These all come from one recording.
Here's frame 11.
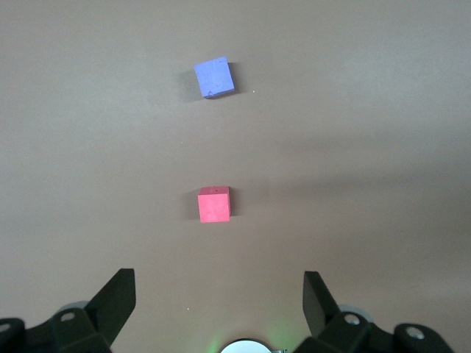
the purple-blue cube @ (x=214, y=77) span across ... 6 cm
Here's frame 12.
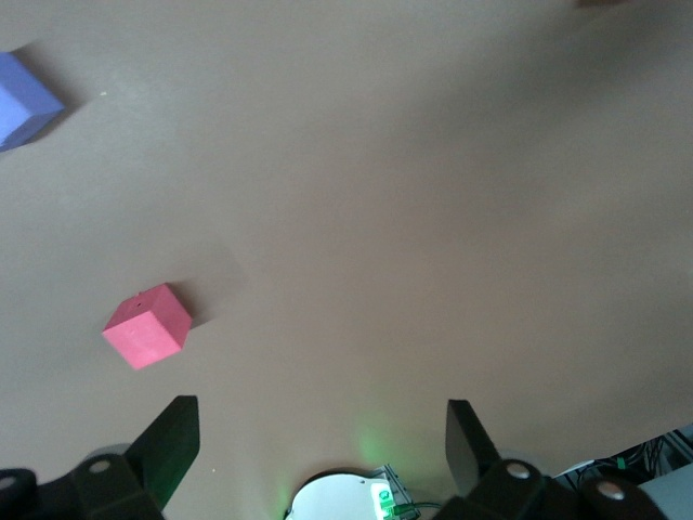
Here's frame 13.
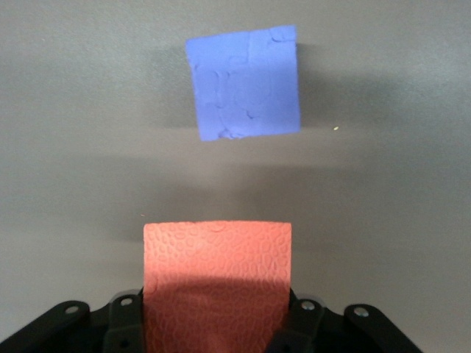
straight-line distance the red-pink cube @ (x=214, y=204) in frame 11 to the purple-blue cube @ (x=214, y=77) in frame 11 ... 24 cm
